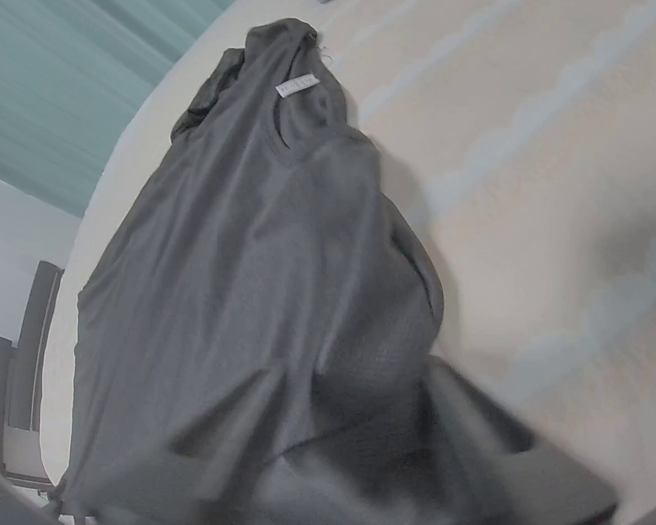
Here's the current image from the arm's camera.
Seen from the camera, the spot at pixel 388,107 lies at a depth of 0.147 metres.
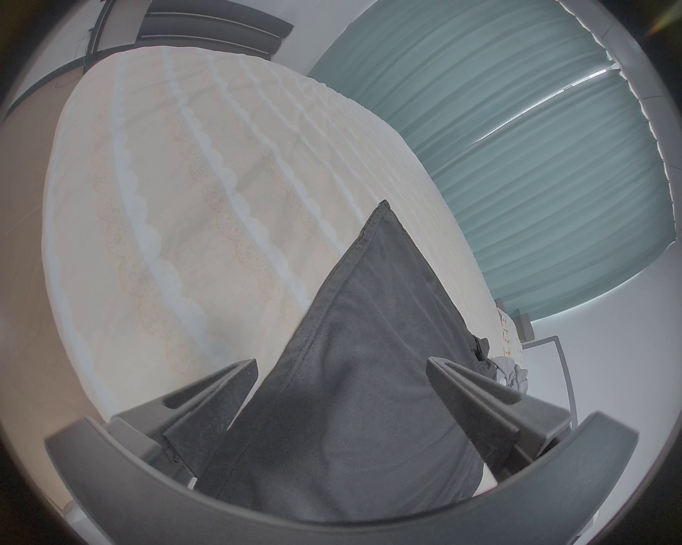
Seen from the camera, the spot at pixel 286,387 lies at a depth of 0.110 metres.
